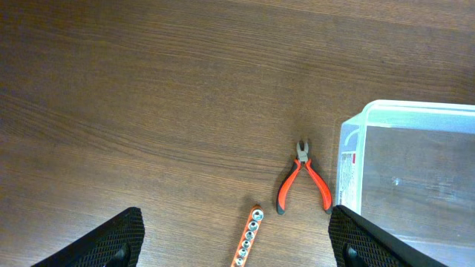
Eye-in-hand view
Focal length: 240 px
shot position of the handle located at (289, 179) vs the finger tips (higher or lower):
higher
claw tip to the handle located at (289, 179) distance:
26.8 centimetres
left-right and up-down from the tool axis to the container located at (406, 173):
right by 24.8 centimetres, then down by 13.6 centimetres
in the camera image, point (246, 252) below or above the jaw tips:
below
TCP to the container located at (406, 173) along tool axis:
22.1 centimetres
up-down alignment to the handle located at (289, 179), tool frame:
down by 14.1 centimetres
